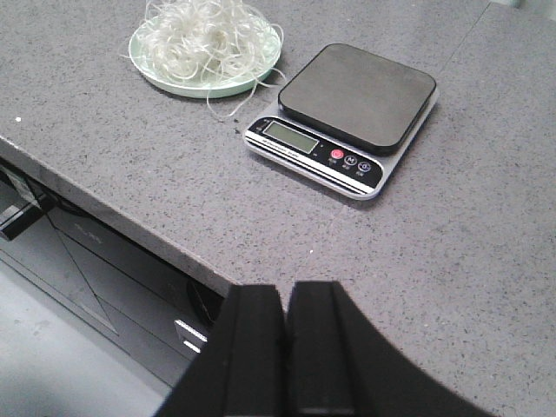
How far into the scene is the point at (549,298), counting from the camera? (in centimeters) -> 35.2
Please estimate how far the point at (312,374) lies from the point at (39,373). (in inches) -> 49.0
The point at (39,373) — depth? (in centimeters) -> 108.7
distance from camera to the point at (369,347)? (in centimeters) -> 8.0
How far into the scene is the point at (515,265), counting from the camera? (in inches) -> 14.6
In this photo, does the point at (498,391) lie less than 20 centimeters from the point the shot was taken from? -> No
